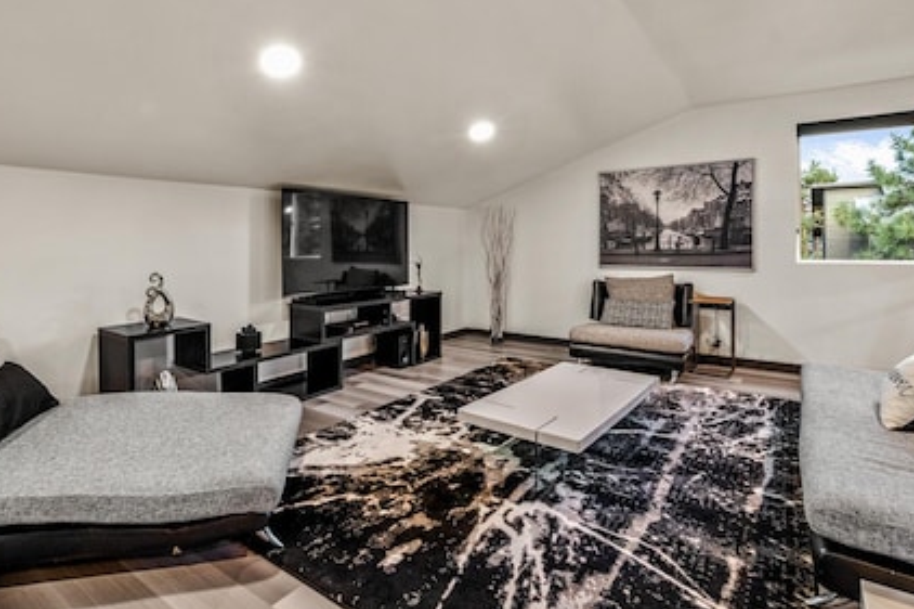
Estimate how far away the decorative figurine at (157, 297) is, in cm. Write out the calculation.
Edges: (158, 272), (158, 329)
True size: about 37.8 cm
Size in the image = 329 - 272 = 57 px
Focal length: about 480 px
Distance = focal length * true size / size in the image = 480 * 37.8 / 57 = 318.3 cm
